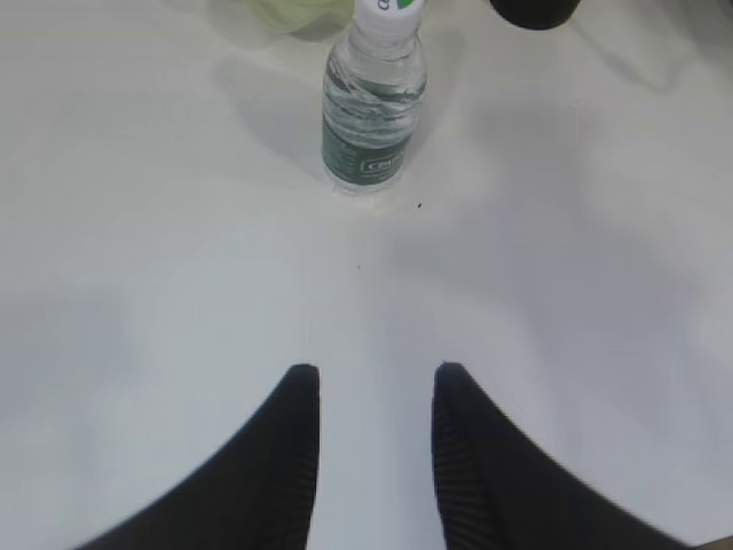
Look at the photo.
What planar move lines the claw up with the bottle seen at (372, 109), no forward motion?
0mm left and 37mm up.
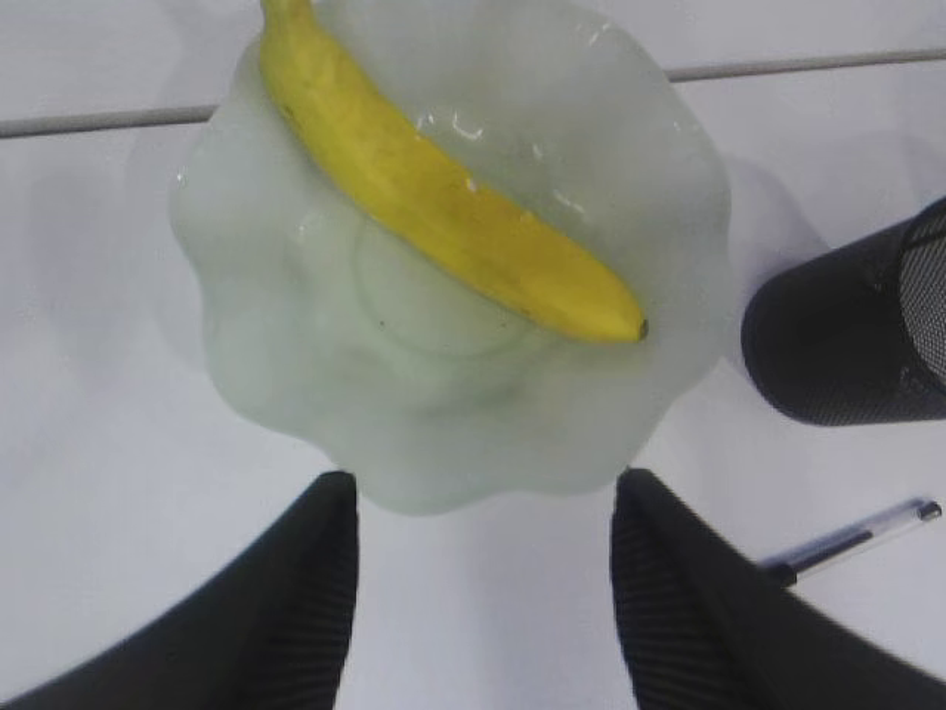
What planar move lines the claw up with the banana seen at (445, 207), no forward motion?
15mm left and 13mm up.
